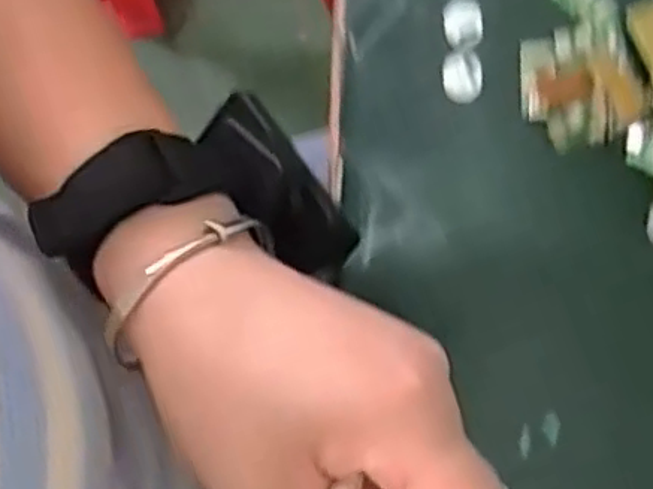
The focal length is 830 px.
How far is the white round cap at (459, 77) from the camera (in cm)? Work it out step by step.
Edge pixels: (462, 49), (462, 104)
Physical size: about 2.4 cm
Size in the image = 104 - 49 = 55 px
Depth = focal length * physical size / size in the image = 830 * 2.4 / 55 = 36.2 cm
